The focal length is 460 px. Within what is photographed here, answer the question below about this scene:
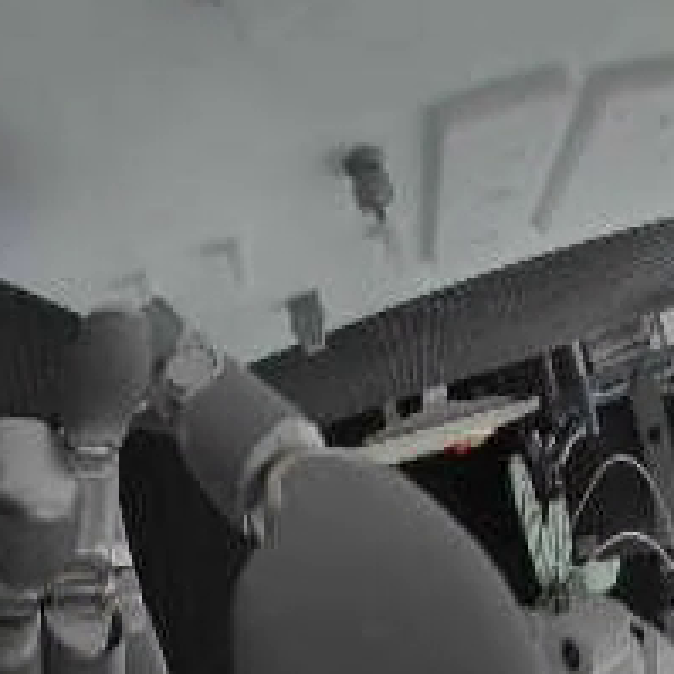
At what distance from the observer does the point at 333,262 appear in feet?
0.782

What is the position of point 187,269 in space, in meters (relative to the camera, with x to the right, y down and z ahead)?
(-0.063, -0.025, 0.193)

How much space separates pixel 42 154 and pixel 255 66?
61 millimetres

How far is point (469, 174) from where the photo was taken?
0.606 feet

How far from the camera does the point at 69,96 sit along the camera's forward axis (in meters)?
0.097

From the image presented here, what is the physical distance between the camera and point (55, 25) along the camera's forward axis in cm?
8.0

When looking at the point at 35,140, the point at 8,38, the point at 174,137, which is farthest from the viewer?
the point at 174,137

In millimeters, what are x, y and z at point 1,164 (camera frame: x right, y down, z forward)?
(-87, -44, 101)

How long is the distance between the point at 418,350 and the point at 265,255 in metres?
0.296

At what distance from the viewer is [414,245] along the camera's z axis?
24.7 centimetres

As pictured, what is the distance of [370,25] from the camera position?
0.117 m

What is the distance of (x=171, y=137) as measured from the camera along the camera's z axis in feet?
0.410

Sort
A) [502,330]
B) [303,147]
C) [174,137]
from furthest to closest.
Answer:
[502,330] → [303,147] → [174,137]

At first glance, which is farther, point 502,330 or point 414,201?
point 502,330

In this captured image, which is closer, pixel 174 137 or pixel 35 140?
pixel 35 140

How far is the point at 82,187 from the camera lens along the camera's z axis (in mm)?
125

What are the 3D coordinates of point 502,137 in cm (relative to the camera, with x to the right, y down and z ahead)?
(6.3, -5.9, 16.7)

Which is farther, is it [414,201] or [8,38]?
[414,201]

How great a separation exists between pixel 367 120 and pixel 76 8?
9.3 cm

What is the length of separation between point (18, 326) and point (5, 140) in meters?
0.110

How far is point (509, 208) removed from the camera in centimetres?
22.5

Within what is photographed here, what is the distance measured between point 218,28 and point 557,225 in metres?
0.228

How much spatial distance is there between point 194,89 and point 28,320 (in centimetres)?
12.8
